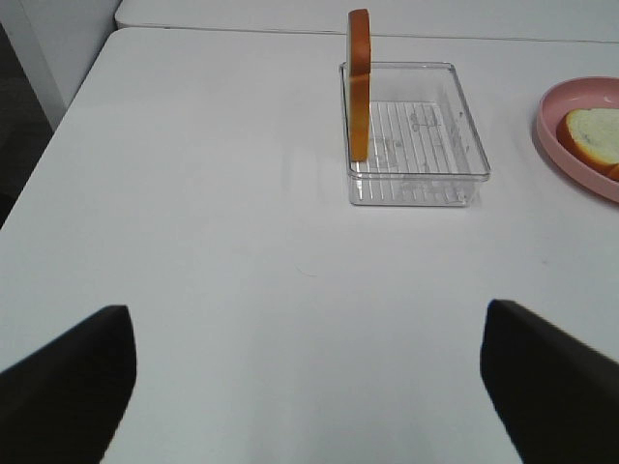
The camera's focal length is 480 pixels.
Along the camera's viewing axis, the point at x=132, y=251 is 43.4cm out.
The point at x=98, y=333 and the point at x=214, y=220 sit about 36.3cm from each other.
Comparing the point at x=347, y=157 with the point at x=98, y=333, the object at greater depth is the point at x=347, y=157.
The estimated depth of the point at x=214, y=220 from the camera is 46.0cm.
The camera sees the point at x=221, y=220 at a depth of 46.1cm.
